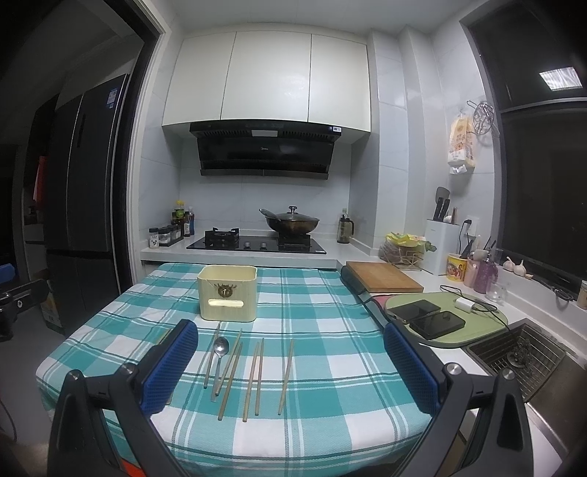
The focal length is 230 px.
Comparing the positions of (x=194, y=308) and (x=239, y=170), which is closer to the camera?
(x=194, y=308)

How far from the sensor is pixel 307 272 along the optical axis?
1.03 meters

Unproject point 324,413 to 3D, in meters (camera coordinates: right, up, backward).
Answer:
(0.058, -0.269, -0.307)

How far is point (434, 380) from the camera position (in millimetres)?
63

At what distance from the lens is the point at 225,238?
1276 millimetres

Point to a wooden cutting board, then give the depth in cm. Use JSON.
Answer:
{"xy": [383, 281], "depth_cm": 74.2}

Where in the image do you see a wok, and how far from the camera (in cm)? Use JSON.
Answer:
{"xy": [292, 224], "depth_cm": 122.7}

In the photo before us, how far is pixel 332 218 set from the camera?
1.64 m

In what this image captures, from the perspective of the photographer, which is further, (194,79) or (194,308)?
(194,79)

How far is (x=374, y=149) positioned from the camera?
3.695 ft

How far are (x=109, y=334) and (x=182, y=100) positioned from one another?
1.29m

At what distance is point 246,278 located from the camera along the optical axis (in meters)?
0.69

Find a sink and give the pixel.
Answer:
(525, 352)

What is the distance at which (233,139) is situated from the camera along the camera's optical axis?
1.26 meters

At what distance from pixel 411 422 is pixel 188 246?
1200 mm

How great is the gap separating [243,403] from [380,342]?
0.37 metres

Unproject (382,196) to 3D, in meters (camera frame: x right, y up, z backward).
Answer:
(0.503, 0.312, -1.121)

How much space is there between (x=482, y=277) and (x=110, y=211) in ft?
5.71

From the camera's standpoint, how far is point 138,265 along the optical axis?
3.261 feet

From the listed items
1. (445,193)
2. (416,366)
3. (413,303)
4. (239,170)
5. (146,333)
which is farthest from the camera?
(239,170)
